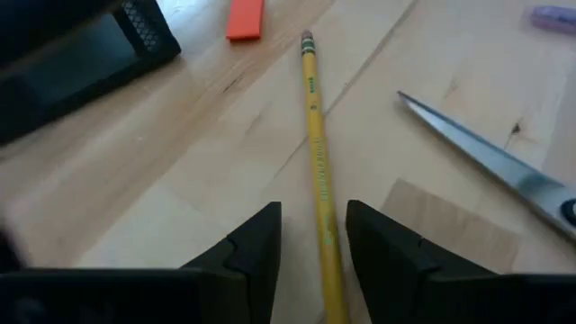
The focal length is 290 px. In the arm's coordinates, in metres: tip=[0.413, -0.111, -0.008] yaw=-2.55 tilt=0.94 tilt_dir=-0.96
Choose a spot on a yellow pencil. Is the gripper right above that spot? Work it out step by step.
Yellow pencil: at (315, 162)
Going straight down, the gripper lands at: (316, 215)
Gap right in the image ≈ 0.001 m
Gap up in the image ≈ 0.022 m
Image right, in the arm's axes = (cos(yaw), sin(yaw)) = (cos(-2.55), sin(-2.55)) = (-0.830, -0.558)
Image up, in the arm's axes = (-sin(yaw), cos(yaw)) = (0.558, -0.830)
Move = gap right × image right + gap up × image up = 0.001 × (-0.830, -0.558) + 0.022 × (0.558, -0.830) = (0.011, -0.019) m
Goal = tip + move = (0.413, -0.111) + (0.011, -0.019) = (0.424, -0.130) m
Length of the move = √(0.011² + (-0.019)²) = 0.022 m
Lined up (within 0.02 m)? 0.022 ≥ 0.02, so no
